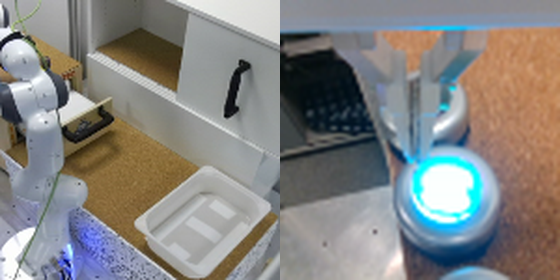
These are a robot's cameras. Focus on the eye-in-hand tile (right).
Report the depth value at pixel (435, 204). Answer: I'd estimate 20.7 centimetres.
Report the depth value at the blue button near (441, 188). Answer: I'd estimate 21.2 centimetres.
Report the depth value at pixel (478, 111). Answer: I'd estimate 29.1 centimetres.
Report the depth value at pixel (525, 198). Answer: I'd estimate 24.6 centimetres.
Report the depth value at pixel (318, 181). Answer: I'd estimate 173.9 centimetres.
